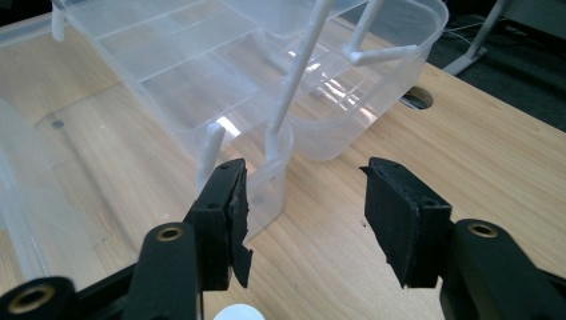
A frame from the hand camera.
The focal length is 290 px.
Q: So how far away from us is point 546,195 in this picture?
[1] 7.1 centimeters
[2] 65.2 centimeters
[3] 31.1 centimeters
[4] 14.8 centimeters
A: 3
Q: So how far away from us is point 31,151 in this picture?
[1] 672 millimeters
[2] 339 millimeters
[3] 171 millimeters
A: 2
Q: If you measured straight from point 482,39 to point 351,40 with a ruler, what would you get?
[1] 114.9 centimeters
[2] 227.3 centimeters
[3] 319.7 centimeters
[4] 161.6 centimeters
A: 4
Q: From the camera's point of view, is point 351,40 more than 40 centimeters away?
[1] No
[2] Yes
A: 1
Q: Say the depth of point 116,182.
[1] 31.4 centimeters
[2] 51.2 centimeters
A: 1
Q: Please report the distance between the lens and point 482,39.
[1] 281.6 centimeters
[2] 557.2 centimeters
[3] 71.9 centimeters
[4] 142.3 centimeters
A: 4
